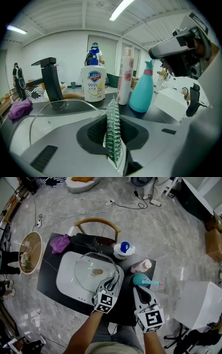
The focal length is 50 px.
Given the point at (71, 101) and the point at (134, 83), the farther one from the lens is the point at (134, 83).
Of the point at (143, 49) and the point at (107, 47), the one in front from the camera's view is the point at (107, 47).
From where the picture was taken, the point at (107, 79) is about 262 cm away.
